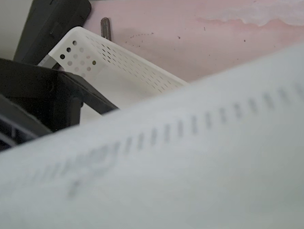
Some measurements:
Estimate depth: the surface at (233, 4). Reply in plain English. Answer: The surface at (233, 4) is at a depth of 401 mm.
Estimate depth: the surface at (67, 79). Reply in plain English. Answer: The surface at (67, 79) is at a depth of 184 mm.
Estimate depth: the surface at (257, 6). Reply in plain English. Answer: The surface at (257, 6) is at a depth of 374 mm.
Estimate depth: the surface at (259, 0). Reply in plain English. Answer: The surface at (259, 0) is at a depth of 378 mm.
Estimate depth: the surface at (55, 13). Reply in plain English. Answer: The surface at (55, 13) is at a depth of 516 mm.
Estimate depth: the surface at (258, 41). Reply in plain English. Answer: The surface at (258, 41) is at a depth of 343 mm.
